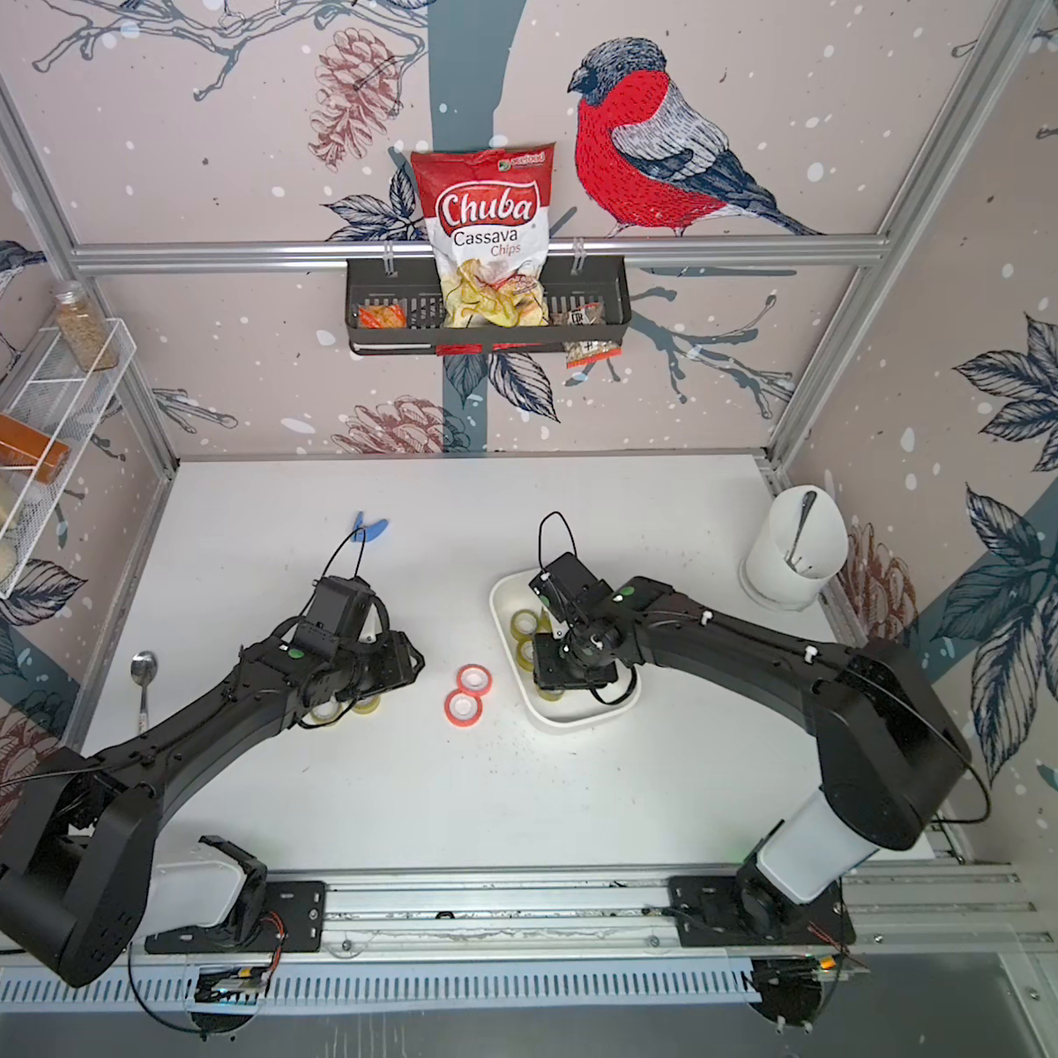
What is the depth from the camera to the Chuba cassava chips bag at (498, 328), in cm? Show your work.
Physical span ≈ 13.6 cm
Edges: (449, 328), (546, 327)
Span in pixels = √((546 - 449)² + (328 - 327)²) = 97 px
Focal length ≈ 640 px
Distance from the camera = focal length · physical span / span in pixels = 640 · 13.6 / 97 = 89.7 cm
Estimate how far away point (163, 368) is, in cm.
111.3
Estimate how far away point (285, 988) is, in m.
0.706
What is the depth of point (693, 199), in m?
0.922
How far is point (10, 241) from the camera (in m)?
0.845
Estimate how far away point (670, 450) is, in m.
1.272
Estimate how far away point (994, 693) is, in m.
0.795
